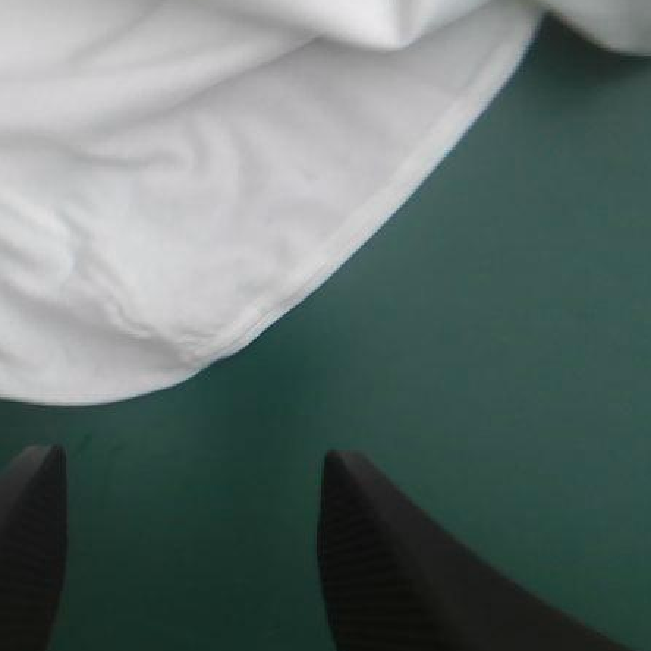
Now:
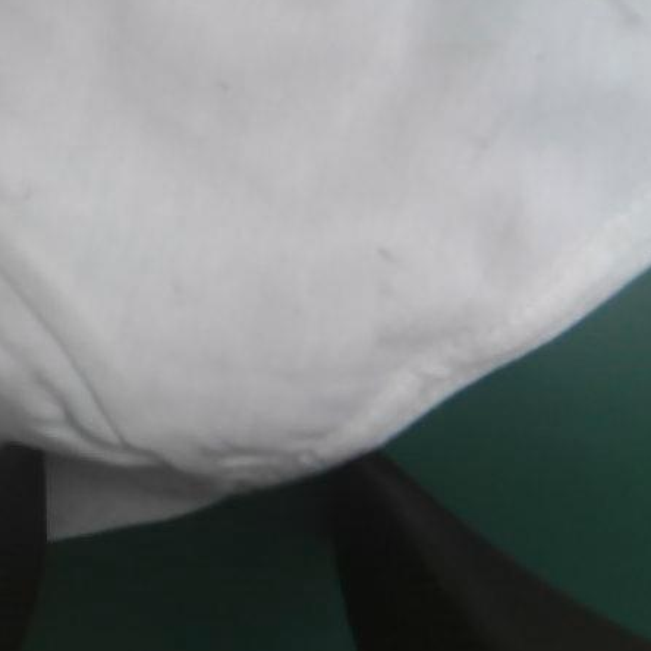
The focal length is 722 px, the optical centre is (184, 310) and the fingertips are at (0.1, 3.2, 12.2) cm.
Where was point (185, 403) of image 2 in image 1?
[165, 308]
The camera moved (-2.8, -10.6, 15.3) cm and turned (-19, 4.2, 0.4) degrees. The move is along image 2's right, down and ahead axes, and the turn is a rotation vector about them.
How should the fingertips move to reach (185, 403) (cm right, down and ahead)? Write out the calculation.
Same point in image 1: (165, 308)
Lens distortion: small
Without the rotation = (165, 308) rotated by (19, -4.2, -0.4) degrees = (108, 59)
Disparity in y = 59 - 403 = -344 px
Pixels from centre = 59 - 310 = -251 px
Depth = (focal length × move down - pixels from centre × move ahead) / disparity = (722 × (-10.6) - (-251) × 15.3) / (-344) = (-7653.2 - (-3840.3)) / (-344) = -3812.9 / (-344) = 11.1 cm
Right of the camera = (x - centre x) × depth / focal length = (185 - 184) × 11.1 / 722 = 0.0 cm
Down from the camera = (y - centre y) × depth / focal length = (403 - 310) × 11.1 / 722 = 1.4 cm
Offset = (right, down, depth) - fingertips = (0.0, 1.4, 11.1) - (0.1, 3.2, 12.2) = (-0.1, -1.8, -1.1) cm
Between the fingers? no
